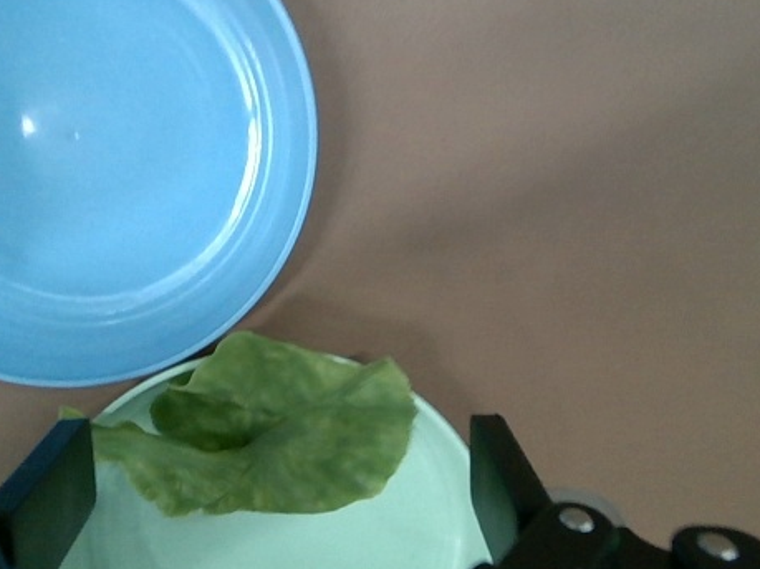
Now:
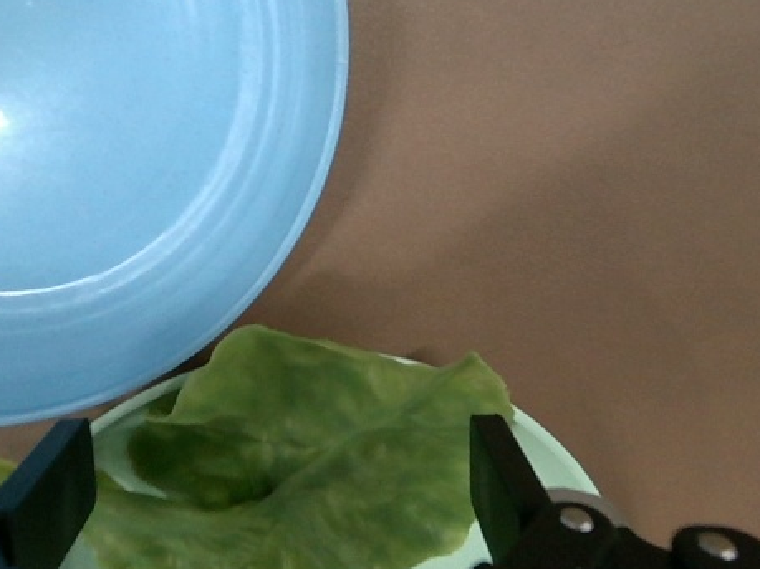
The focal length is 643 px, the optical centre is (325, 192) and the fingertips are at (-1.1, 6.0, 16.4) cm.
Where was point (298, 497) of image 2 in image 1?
[267, 449]
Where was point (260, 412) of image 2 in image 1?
[245, 388]
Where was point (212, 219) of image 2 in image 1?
[220, 256]
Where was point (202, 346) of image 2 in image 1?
[210, 341]
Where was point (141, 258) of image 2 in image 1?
[170, 280]
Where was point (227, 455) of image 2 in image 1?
[220, 417]
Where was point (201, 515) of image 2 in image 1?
[201, 453]
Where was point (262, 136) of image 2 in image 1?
[258, 201]
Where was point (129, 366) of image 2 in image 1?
[159, 352]
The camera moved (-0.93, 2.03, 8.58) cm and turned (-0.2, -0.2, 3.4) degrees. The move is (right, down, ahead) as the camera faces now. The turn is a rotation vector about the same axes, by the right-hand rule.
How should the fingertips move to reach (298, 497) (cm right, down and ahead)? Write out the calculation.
Match in image 1: (267, 449)
Lens distortion: small
With the camera's turn undone = (267, 449) rotated by (0.2, 0.2, -3.4) degrees = (285, 449)
Parallax in y = 449 - 497 = -48 px
Pixels from centre = 449 - 192 = 257 px
Depth = (focal length * move down - pixels from centre * move ahead) / parallax = (643 * 2.03 - 257 * 8.58) / (-48) = (1305.29 - 2205.06) / (-48) = -899.77 / (-48) = 18.7 cm
Right of the camera = (x - centre x) * depth / focal length = (298 - 325) * 18.7 / 643 = -0.8 cm
Down from the camera = (y - centre y) * depth / focal length = (497 - 192) * 18.7 / 643 = 8.9 cm
Offset = (right, down, depth) - fingertips = (-0.8, 8.9, 18.7) - (-1.1, 6.0, 16.4) = (0.3, 2.9, 2.3) cm
Would closing now pinch that exact spot? no
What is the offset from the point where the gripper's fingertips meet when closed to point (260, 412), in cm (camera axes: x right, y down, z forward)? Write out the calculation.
Match in image 1: (245, 388)
Lens distortion: small
With the camera's turn undone = (245, 388) rotated by (0.2, 0.2, -3.4) degrees = (259, 390)
Parallax in y = 390 - 412 = -22 px
Pixels from centre = 390 - 192 = 198 px
Depth = (focal length * move down - pixels from centre * move ahead) / parallax = (643 * 2.03 - 198 * 8.58) / (-22) = (1305.29 - 1698.84) / (-22) = -393.55 / (-22) = 17.9 cm
Right of the camera = (x - centre x) * depth / focal length = (260 - 325) * 17.9 / 643 = -1.8 cm
Down from the camera = (y - centre y) * depth / focal length = (412 - 192) * 17.9 / 643 = 6.1 cm
Offset = (right, down, depth) - fingertips = (-1.8, 6.1, 17.9) - (-1.1, 6.0, 16.4) = (-0.7, 0.1, 1.5) cm
Would closing now pinch that exact spot? maybe
